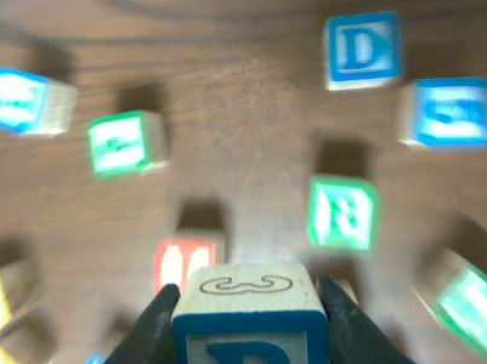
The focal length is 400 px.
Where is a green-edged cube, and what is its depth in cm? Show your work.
Position in the image: (345, 200)
Opposite edges: (340, 248), (346, 179)
Apparent size = √((346 − 340)² + (248 − 179)²) = 69 px
Real size ≈ 3.4 cm
Depth = focal length × real size / apparent size = 400 × 3.4 / 69 = 19.7 cm
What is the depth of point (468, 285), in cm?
18.3
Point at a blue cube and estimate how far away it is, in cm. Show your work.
Position in the image: (451, 104)
Opposite edges: (449, 78), (449, 148)
Apparent size = 148 − 78 = 70 px
Real size ≈ 3.2 cm
Depth = focal length × real size / apparent size = 400 × 3.2 / 70 = 18.3 cm
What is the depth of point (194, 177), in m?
0.232
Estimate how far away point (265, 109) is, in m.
0.223
